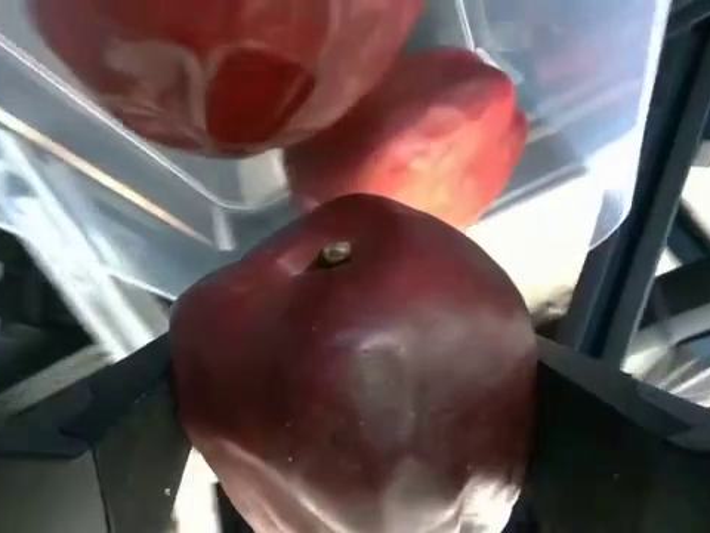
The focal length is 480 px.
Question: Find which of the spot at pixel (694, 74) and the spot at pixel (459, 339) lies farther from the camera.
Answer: The spot at pixel (694, 74), it's more distant.

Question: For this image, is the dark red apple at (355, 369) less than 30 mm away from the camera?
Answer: No

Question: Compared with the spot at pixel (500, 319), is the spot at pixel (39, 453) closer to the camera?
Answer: Yes

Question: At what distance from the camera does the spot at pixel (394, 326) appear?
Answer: 71 mm from the camera.

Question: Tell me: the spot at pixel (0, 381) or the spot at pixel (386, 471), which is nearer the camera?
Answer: The spot at pixel (386, 471) is in front.

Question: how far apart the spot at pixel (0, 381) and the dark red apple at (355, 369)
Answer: Estimated: 320 mm.

